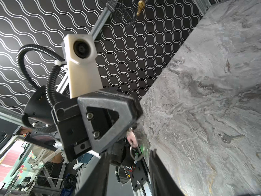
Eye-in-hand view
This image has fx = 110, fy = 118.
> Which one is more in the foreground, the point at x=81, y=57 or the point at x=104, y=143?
The point at x=104, y=143.
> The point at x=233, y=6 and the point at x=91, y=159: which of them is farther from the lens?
The point at x=91, y=159.
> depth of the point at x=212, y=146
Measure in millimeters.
Approximately 282mm.
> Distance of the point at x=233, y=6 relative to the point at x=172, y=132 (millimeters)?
Approximately 533mm.
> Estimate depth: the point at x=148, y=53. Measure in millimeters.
Approximately 625mm.
